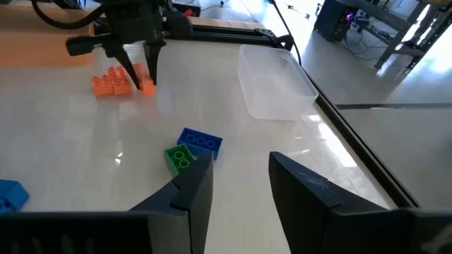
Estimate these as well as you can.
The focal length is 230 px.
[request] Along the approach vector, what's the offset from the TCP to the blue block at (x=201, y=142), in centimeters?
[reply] around 22.9 cm
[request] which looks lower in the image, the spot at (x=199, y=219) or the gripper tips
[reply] the spot at (x=199, y=219)
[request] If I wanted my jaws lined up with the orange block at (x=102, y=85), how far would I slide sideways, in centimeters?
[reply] left 22.6 cm
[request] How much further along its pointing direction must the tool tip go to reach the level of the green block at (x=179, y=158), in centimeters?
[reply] around 18.8 cm
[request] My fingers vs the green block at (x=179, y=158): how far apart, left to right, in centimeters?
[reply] left 7.4 cm
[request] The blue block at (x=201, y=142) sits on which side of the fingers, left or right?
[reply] left
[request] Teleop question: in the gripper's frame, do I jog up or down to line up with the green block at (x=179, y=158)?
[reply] down
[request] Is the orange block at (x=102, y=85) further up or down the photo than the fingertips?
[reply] up
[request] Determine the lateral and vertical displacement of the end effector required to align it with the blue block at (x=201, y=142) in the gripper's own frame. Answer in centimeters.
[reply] left 4.7 cm / down 9.6 cm
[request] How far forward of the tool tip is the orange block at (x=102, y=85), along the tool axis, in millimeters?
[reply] around 305 mm
